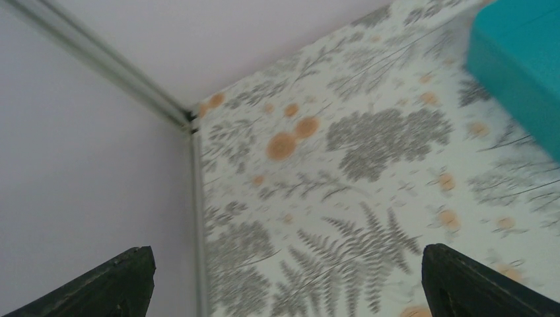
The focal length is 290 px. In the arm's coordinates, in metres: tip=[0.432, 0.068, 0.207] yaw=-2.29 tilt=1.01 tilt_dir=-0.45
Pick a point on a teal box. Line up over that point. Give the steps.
Teal box: at (524, 16)
Spot straight below the gripper: (375, 296)
Offset right in the image ≈ 0.189 m
Offset up in the image ≈ 0.245 m
Image right, in the arm's axes = (cos(yaw), sin(yaw)) = (cos(-2.29), sin(-2.29)) = (-0.659, -0.752)
Image up, in the arm's axes = (-sin(yaw), cos(yaw)) = (0.752, -0.659)
Move = offset right * image right + offset up * image up = 0.189 * (-0.659, -0.752) + 0.245 * (0.752, -0.659) = (0.060, -0.304) m
Target = tip + move = (0.432, 0.068) + (0.060, -0.304) = (0.492, -0.236) m
Distance to move = sqrt(0.060^2 + (-0.304)^2) = 0.310 m
Lined up to begin with (within 0.02 m)? 0.310 >= 0.02, so no
